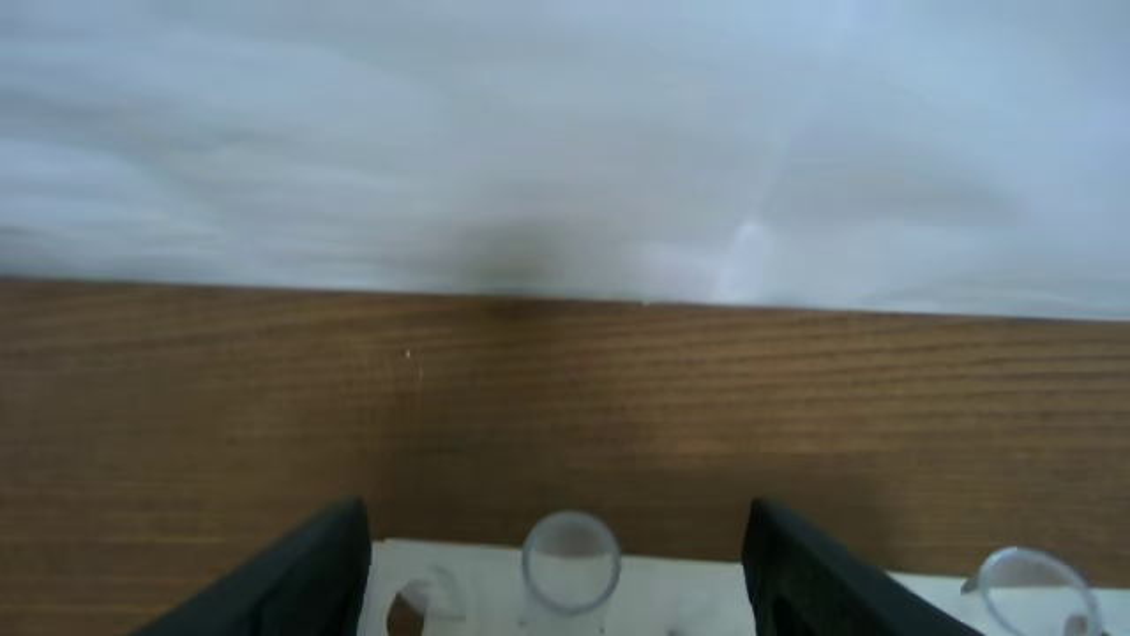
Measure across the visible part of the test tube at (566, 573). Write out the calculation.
Physical span ~ 2.2 cm
Edge pixels: (523, 573), (618, 573)
Span in the image = 618 - 523 = 95 px
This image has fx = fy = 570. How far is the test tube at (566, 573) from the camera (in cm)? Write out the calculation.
Distance = focal length * physical span / span in the image = 570 * 2.2 / 95 = 13.2 cm
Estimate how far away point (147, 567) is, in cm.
21.6
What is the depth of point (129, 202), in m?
0.257
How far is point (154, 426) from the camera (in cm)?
25.0
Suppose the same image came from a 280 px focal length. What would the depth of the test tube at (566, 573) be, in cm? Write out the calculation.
Distance = focal length * physical span / span in the image = 280 * 2.2 / 95 = 6.5 cm
